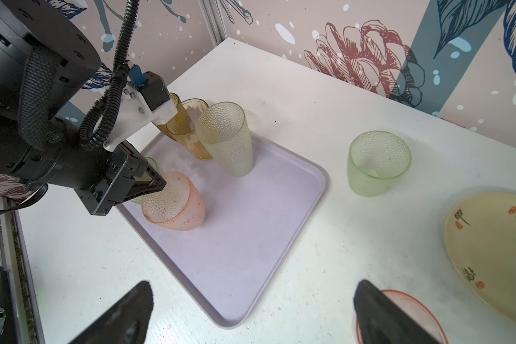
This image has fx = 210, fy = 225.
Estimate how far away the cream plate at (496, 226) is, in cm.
24.8
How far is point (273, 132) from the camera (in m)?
0.432
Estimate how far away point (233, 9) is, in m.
0.587
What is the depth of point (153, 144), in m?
0.484
